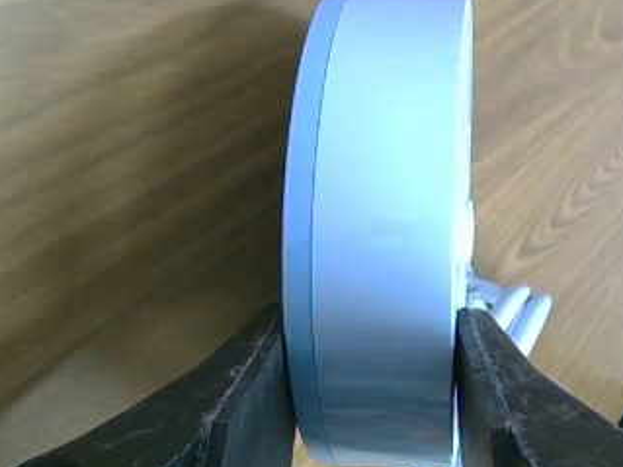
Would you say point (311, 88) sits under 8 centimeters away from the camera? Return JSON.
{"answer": false}
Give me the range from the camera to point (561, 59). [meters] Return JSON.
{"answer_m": 0.295}
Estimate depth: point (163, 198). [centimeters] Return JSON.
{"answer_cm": 16.1}
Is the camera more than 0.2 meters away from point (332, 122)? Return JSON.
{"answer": false}
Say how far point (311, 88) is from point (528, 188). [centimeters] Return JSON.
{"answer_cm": 19.0}
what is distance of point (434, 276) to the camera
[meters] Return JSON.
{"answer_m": 0.117}
